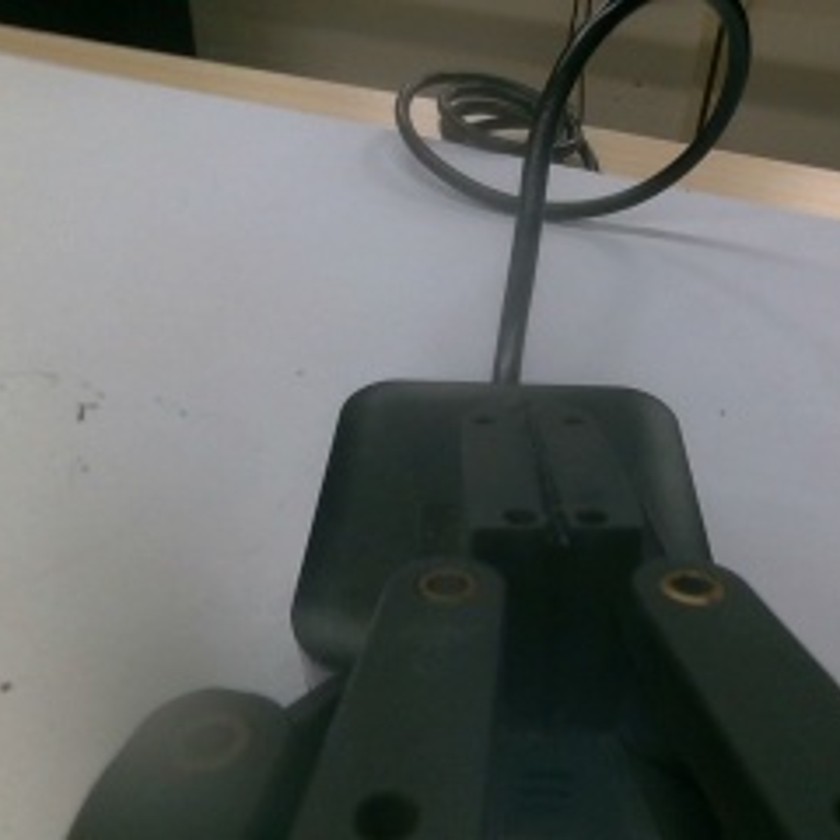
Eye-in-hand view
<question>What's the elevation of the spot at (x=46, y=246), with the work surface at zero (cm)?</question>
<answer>0.0cm</answer>
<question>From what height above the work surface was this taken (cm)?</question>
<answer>14.8cm</answer>
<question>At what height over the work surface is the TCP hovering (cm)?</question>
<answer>6.7cm</answer>
